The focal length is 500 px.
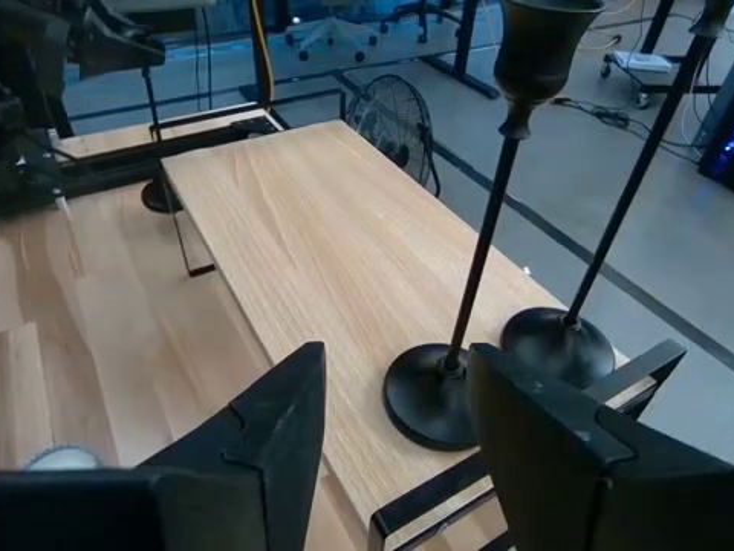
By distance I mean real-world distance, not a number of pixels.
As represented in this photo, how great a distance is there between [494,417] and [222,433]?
0.049m

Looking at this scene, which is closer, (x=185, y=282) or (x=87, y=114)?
(x=185, y=282)

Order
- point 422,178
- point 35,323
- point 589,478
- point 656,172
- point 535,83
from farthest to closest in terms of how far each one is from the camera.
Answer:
point 656,172 > point 422,178 > point 35,323 > point 535,83 > point 589,478

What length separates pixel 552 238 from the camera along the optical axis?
83.04 inches

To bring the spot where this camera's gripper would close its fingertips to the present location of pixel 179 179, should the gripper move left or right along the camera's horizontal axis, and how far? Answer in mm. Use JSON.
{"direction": "left", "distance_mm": 181}

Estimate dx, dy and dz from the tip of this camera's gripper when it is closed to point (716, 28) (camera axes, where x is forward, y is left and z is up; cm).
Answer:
(8.3, -12.6, 11.4)

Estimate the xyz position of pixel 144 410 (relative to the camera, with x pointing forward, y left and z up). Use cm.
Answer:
(44.1, 20.0, -12.2)

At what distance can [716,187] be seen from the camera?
2.460 meters

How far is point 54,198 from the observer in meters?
0.651

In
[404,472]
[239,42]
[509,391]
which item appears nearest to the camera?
[509,391]

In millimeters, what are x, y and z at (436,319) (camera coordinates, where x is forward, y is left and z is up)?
(338, -47, -30)

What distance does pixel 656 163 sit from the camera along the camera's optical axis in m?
2.622

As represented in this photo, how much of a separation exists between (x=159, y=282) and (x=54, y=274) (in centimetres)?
12.4

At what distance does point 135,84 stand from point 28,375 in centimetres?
314.8

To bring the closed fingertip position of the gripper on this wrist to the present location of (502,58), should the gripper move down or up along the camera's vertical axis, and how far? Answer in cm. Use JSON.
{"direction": "up", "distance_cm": 9.2}

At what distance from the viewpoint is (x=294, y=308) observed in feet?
1.112

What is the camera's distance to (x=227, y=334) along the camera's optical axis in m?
0.511

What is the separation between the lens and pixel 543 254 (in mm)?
2017

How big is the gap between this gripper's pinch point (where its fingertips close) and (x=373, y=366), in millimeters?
200

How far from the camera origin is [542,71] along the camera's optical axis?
161mm

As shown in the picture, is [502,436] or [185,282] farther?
[185,282]

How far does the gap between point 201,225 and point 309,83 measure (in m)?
3.064

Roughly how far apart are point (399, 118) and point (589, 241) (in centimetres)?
95.5

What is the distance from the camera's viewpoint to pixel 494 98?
10.312 ft

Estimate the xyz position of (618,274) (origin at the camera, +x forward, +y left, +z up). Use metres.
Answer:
(1.928, -0.973, 0.003)

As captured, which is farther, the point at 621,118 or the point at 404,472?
the point at 621,118

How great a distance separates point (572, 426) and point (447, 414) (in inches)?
8.10
